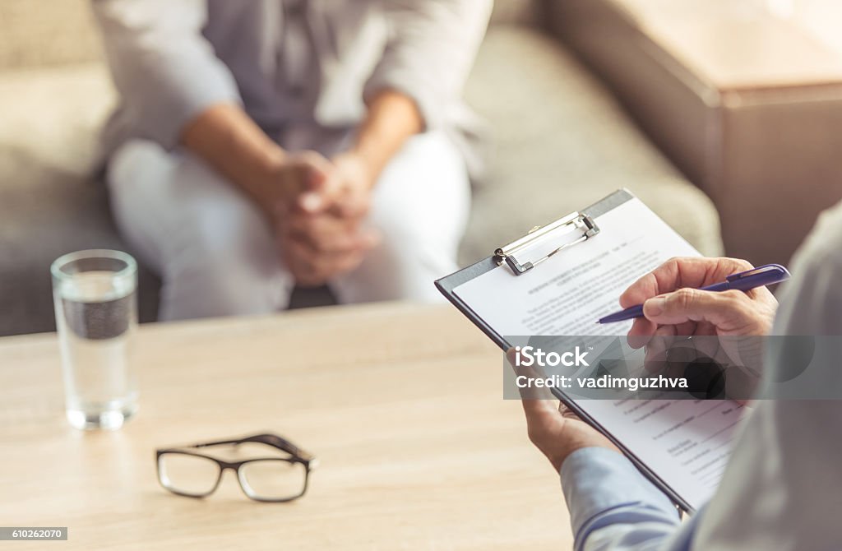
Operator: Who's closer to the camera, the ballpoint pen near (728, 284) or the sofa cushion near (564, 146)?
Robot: the ballpoint pen
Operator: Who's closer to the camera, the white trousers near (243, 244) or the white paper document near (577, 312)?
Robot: the white paper document
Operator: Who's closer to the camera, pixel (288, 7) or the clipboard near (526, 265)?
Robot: the clipboard near (526, 265)
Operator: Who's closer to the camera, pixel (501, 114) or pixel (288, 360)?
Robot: pixel (288, 360)
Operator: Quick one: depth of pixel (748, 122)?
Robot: 2.22 metres
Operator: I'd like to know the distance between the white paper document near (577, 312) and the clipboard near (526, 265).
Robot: 0.06 metres
